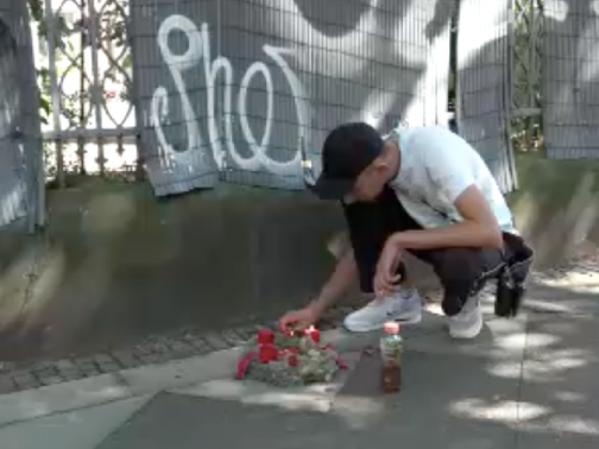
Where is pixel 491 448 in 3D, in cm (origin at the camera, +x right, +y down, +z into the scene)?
(71, 83, 352)

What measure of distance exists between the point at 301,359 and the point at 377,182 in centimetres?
83

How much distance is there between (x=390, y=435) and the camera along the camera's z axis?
3.63m

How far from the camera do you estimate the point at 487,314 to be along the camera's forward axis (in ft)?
16.2

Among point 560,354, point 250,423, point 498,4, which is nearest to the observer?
point 250,423

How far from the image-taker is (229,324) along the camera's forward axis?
4.74 meters

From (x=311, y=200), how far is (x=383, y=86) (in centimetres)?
72

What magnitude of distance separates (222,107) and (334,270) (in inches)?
41.8

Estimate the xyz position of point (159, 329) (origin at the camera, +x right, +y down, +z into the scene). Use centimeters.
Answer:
(-67, 51, 458)

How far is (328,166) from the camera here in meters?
3.96

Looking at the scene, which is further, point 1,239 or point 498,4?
point 498,4

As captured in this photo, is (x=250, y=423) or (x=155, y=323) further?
(x=155, y=323)

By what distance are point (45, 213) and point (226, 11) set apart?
4.06 feet

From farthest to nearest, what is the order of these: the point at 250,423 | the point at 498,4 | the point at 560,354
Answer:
the point at 498,4
the point at 560,354
the point at 250,423

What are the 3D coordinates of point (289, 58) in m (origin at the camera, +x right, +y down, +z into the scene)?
(-0.05, -0.80, 4.58)

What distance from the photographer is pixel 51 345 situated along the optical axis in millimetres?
4318

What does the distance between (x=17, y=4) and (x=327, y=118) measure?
1582 mm

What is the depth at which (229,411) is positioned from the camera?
385 centimetres

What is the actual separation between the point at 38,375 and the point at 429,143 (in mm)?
2004

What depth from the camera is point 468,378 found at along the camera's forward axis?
4170 millimetres

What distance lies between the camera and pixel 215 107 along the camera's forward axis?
4.46 m

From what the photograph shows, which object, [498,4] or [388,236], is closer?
[388,236]

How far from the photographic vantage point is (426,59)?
5.08 meters
